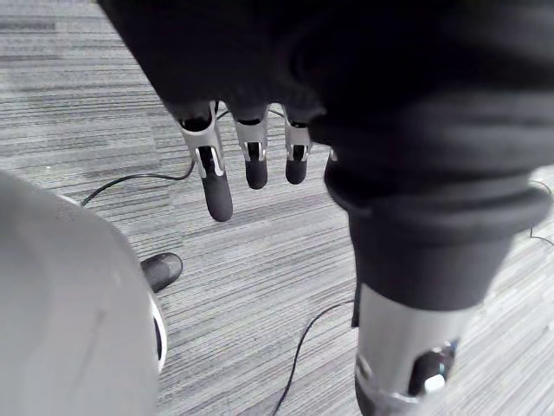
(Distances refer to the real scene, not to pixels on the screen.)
The direct distance between the spot at pixel (x=260, y=142) and the spot at pixel (x=83, y=293) works out to 143mm.
The direct distance between the spot at pixel (x=248, y=132) and the spot at pixel (x=426, y=308) works out to 114mm.
The direct distance between the spot at pixel (x=256, y=145) and the spot at pixel (x=175, y=365) works out to 586mm.
In this image, the depth of the spot at pixel (x=248, y=132) is roughly 141mm.
From where the picture was taken, the spot at pixel (x=260, y=142) is about 153mm away.
The spot at pixel (x=83, y=293) is at a depth of 164mm.
From the lens, the spot at pixel (x=256, y=145) is about 155mm away.
